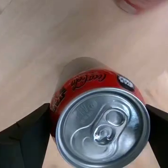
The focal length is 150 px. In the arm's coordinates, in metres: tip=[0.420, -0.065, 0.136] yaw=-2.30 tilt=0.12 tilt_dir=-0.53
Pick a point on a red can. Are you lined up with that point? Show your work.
Red can: pixel (99, 112)
Spot straight below the gripper: (100, 110)
Offset right in the image ~ -0.003 m
Offset up in the image ~ 0.011 m
Image right, in the arm's axes = (cos(yaw), sin(yaw)) = (cos(-2.30), sin(-2.30)) = (-0.666, -0.746)
Image up, in the arm's axes = (-sin(yaw), cos(yaw)) = (0.746, -0.666)
Move = offset right * image right + offset up * image up = -0.003 * (-0.666, -0.746) + 0.011 * (0.746, -0.666) = (0.010, -0.005) m
Target = tip + move = (0.420, -0.065) + (0.010, -0.005) = (0.430, -0.070) m
Length of the move = sqrt(0.010**2 + (-0.005)**2) = 0.011 m
Lined up (within 0.02 m)? 0.011 < 0.02, so yes
